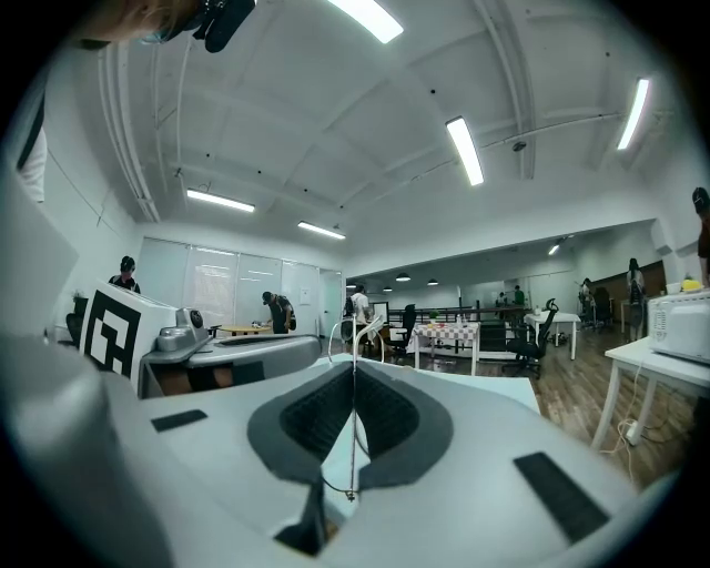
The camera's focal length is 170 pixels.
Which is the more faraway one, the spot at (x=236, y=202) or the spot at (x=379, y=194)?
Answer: spot at (x=379, y=194)
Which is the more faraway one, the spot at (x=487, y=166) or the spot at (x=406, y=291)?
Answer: spot at (x=406, y=291)
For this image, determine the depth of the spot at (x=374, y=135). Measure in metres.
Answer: 2.11
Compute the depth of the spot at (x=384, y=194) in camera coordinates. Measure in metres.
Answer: 2.53
